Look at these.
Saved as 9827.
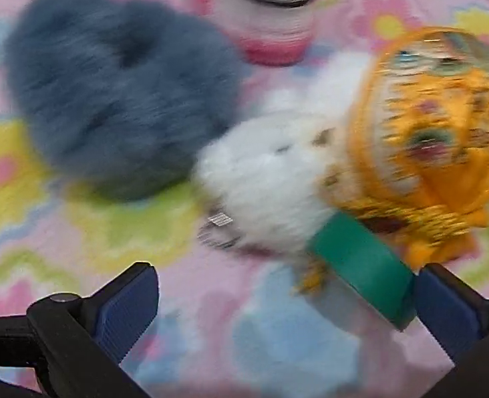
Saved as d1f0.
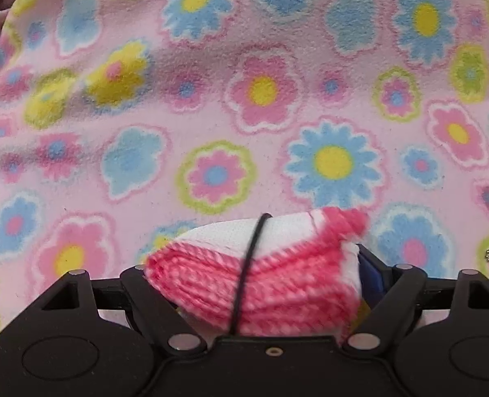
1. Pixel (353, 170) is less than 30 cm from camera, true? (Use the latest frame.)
Yes.
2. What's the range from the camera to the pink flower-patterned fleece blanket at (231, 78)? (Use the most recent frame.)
21.6 cm.
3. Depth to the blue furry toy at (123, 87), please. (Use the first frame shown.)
Depth: 18.4 cm.
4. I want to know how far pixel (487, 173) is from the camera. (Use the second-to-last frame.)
Roughly 16.9 cm from the viewpoint.
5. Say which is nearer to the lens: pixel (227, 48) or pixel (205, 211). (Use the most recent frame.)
Pixel (205, 211), I think.
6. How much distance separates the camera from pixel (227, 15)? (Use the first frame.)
I'd say 24.5 cm.
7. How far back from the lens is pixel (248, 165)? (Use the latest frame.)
19.2 cm.
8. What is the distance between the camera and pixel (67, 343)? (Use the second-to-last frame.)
Maybe 8.3 cm.
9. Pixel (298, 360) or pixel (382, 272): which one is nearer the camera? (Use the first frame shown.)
Going with pixel (382, 272).
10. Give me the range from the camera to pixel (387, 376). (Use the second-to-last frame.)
About 17.0 cm from the camera.
